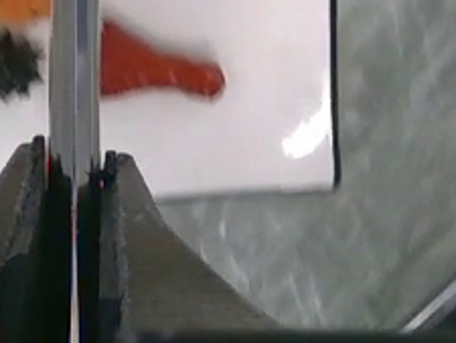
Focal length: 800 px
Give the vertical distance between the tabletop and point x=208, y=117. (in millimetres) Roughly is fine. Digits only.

16

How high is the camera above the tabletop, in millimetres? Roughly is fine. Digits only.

326

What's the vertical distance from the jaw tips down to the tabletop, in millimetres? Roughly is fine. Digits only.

187

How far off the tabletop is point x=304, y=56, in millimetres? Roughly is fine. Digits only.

18

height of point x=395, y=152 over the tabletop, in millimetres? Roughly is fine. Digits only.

0

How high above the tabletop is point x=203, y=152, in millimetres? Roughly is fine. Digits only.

18

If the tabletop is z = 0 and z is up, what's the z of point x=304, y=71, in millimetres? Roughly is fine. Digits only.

19

